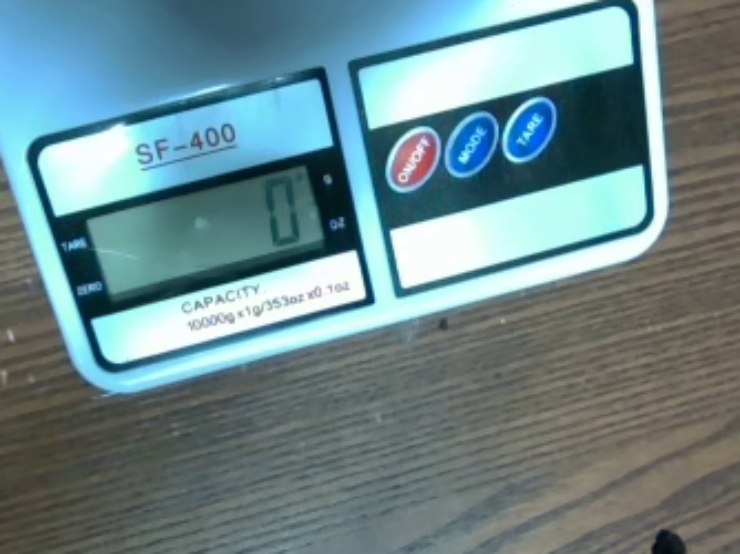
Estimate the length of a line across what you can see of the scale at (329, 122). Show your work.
Real span ≈ 15.4 cm
Opposite edges: (5, 163), (665, 163)
Span in pixels = 665 − 5 = 660 px
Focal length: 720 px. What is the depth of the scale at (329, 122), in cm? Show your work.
Depth = focal length × real span / span in pixels = 720 × 15.4 / 660 = 16.8 cm
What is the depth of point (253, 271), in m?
0.17
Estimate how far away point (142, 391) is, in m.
0.19
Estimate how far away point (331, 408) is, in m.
0.20
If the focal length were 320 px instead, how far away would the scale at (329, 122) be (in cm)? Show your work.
Depth = focal length × real span / span in pixels = 320 × 15.4 / 660 = 7.5 cm
